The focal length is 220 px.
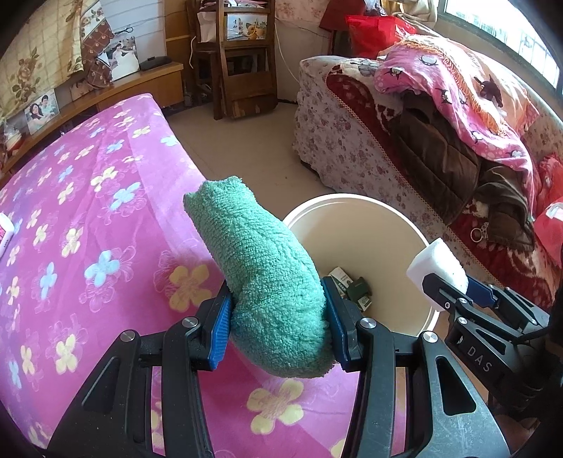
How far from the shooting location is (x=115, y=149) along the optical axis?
0.263m

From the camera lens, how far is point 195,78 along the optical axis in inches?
46.43

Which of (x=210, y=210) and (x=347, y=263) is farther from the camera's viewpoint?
(x=347, y=263)

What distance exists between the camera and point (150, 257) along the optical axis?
163 millimetres

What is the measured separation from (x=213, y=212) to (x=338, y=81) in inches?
23.60

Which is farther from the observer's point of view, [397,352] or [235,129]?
[235,129]

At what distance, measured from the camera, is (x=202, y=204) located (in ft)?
0.381

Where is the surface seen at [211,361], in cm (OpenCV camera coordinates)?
(-2.3, 4.5, 6.2)

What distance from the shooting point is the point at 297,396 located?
111mm

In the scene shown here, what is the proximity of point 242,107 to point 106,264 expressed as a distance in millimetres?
1260

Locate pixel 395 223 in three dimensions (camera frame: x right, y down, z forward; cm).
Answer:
(20.1, -1.2, 33.6)

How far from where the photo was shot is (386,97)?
0.435 m

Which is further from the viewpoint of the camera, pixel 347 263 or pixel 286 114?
pixel 286 114

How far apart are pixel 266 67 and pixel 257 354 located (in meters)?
1.498

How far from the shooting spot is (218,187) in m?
0.119

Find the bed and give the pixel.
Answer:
(88, 218)

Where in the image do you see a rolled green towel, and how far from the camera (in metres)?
(264, 278), 0.093 metres

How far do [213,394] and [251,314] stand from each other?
0.263ft

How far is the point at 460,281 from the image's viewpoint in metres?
0.132
